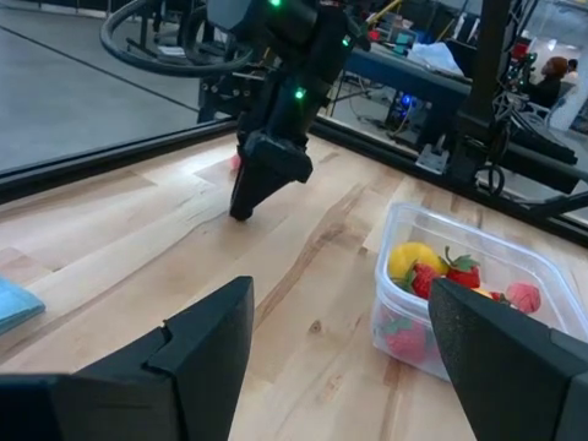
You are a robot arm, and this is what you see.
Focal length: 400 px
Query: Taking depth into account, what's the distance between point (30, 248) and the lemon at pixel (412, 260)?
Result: 33.3 cm
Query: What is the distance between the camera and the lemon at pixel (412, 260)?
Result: 38.4 cm
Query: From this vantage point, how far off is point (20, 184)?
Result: 38.2 cm
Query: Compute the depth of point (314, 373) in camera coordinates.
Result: 28.6 cm
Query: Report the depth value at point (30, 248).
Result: 32.2 cm
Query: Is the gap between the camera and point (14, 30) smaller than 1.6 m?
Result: No
